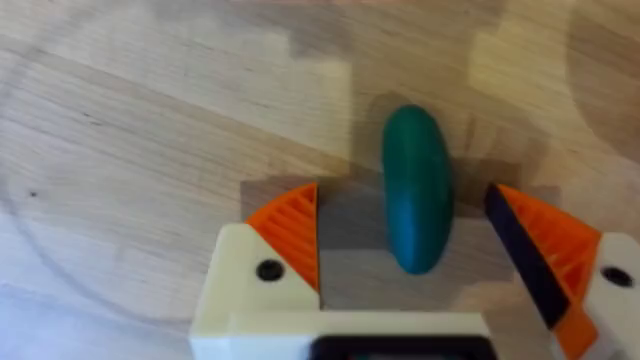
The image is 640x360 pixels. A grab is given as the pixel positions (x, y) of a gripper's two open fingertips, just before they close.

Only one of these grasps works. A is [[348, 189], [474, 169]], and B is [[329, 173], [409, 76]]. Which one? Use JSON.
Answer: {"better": "A", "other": "slips"}

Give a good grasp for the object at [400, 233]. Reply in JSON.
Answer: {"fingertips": [[359, 193], [462, 183]]}

